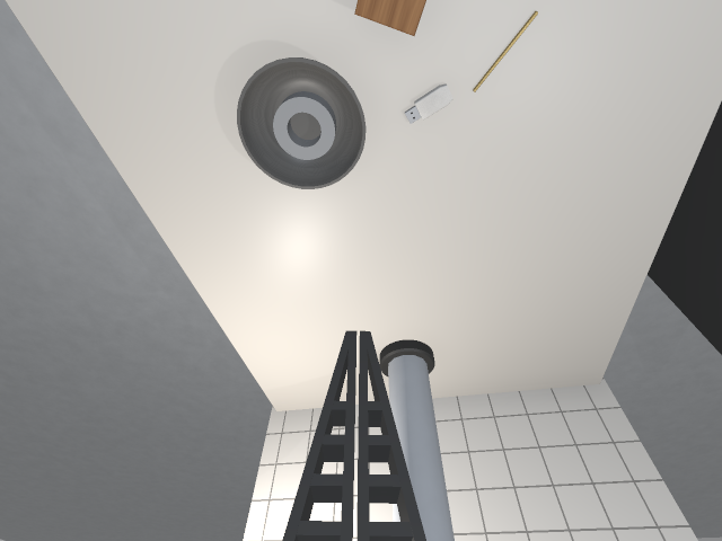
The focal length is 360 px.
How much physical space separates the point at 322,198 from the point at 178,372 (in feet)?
5.32

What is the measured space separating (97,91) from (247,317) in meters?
0.32

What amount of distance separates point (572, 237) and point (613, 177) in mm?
80

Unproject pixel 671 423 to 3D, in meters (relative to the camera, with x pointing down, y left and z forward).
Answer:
(0.827, -1.681, 1.926)

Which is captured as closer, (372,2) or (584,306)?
(372,2)

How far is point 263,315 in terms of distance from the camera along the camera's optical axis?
53.4 cm

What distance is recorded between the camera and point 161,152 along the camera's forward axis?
375 mm

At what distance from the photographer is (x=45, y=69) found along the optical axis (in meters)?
0.87

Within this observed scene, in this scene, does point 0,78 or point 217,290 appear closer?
point 217,290

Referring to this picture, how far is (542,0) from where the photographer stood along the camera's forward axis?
28.9cm

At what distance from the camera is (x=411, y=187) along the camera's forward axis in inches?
15.62

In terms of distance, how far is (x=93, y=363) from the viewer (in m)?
1.65

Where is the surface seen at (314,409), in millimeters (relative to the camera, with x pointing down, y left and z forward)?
(276, 93, 705)

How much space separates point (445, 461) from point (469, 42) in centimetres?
58.7

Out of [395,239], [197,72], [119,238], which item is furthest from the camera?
[119,238]

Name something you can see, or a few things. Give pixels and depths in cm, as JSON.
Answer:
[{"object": "plug", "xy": [430, 104], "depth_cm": 33.3}, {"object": "bowl", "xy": [304, 125], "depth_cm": 35.1}]

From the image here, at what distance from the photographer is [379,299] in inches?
20.05

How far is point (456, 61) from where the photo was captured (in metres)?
0.32
